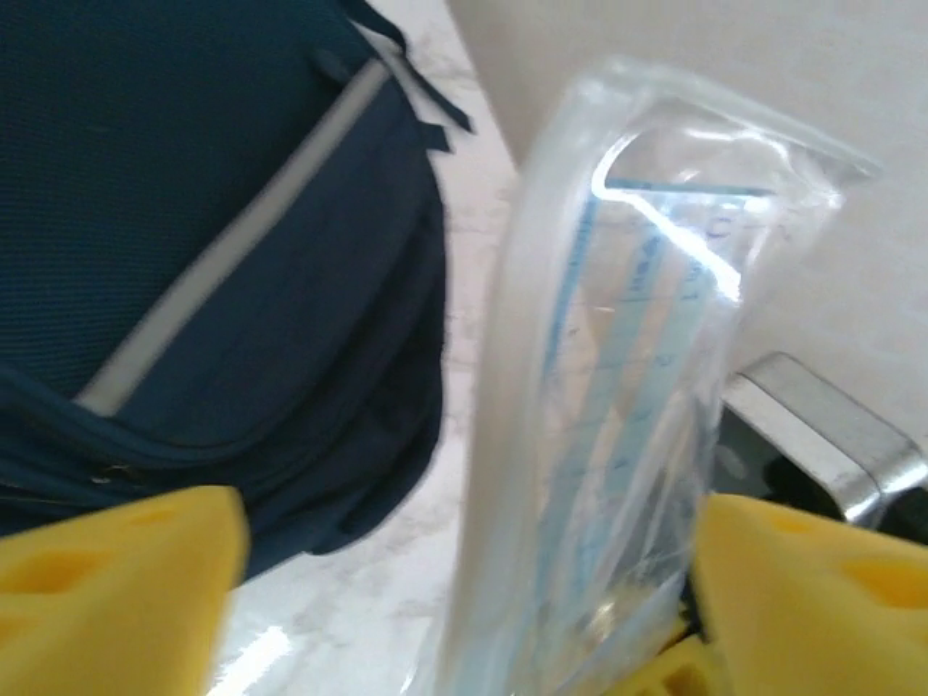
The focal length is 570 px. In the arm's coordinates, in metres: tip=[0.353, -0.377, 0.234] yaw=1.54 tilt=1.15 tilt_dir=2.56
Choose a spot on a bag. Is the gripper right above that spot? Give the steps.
Bag: pixel (224, 218)
Going straight down, the gripper lands at: (162, 538)
Gap right in the image ≈ -0.001 m
Gap up in the image ≈ 0.115 m
Image right, in the arm's axes = (cos(yaw), sin(yaw)) = (cos(1.54), sin(1.54)) = (0.031, 1.000)
Image up, in the arm's axes = (-sin(yaw), cos(yaw)) = (-1.000, 0.031)
Move = gap right × image right + gap up × image up = -0.001 × (0.031, 1.000) + 0.115 × (-1.000, 0.031) = (-0.115, 0.003) m
Target = tip + move = (0.353, -0.377) + (-0.115, 0.003) = (0.238, -0.374) m
Length of the move = √((-0.115)² + 0.003²) = 0.115 m
Lined up (within 0.02 m)? 0.115 ≥ 0.02, so no
